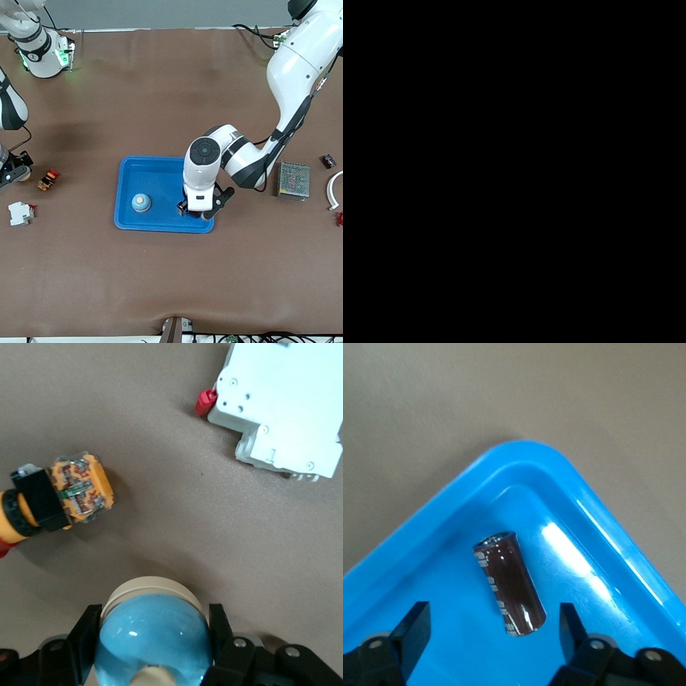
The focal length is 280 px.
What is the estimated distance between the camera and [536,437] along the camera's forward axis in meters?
0.191

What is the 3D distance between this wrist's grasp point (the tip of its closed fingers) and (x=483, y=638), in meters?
0.042

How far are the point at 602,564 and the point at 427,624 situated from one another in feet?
0.394

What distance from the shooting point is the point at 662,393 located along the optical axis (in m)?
0.197

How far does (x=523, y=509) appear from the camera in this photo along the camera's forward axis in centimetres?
19.0

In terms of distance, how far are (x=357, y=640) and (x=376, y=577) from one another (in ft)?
0.211

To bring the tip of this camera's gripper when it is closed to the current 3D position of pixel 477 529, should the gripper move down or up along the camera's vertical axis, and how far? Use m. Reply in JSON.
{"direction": "up", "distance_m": 0.054}

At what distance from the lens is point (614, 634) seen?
20.6 centimetres

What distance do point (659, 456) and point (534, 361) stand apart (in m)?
0.111

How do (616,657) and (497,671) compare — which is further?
(497,671)

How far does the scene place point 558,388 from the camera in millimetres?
189

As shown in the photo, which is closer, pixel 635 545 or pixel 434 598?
pixel 635 545

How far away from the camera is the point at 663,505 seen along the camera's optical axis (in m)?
0.205

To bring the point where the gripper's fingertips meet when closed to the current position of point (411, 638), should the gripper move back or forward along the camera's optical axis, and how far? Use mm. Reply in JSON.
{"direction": "back", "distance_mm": 38}

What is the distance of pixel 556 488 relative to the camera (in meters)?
0.168

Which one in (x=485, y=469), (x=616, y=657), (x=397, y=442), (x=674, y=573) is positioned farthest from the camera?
(x=674, y=573)

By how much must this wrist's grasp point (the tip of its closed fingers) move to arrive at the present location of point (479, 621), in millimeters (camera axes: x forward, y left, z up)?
(31, 13, -11)

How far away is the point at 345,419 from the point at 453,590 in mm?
133

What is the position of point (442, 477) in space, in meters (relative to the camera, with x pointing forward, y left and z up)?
(0.187, 0.048, 0.025)

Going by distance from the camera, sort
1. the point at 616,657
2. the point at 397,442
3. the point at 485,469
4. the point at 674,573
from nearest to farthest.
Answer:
the point at 616,657, the point at 485,469, the point at 397,442, the point at 674,573

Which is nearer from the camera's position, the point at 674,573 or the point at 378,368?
the point at 378,368

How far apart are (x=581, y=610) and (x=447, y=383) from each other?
0.182m

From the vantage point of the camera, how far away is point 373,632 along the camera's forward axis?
0.186 meters

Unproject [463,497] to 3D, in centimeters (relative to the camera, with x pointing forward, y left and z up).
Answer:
(15.7, 2.9, 1.0)

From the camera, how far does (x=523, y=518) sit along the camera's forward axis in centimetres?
19.1

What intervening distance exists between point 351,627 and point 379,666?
0.113 metres

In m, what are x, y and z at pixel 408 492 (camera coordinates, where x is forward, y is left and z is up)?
(0.185, 0.071, 0.015)
